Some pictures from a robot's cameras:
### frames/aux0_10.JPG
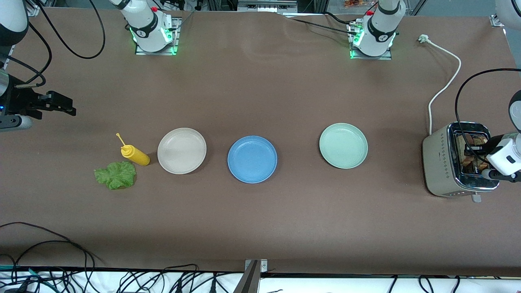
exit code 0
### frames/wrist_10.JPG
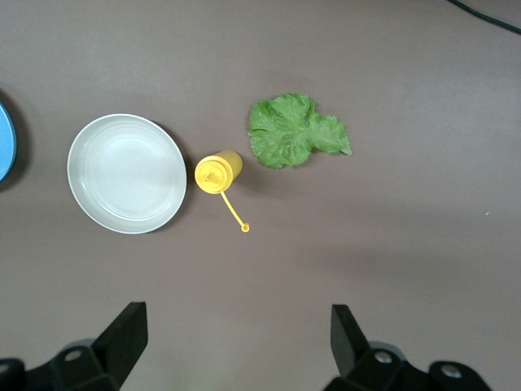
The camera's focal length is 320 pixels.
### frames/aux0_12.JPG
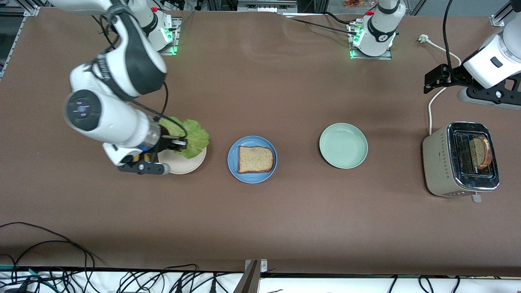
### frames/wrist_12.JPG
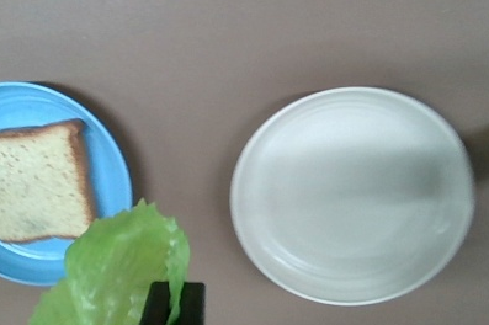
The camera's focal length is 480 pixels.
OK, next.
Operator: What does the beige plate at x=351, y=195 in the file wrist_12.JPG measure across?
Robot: About 20.2cm, judging by the image.
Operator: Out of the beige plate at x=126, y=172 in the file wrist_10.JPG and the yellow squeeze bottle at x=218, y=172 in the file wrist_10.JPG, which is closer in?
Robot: I'd say the yellow squeeze bottle.
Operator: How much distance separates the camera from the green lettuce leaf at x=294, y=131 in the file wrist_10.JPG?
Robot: Approximately 49.7cm.
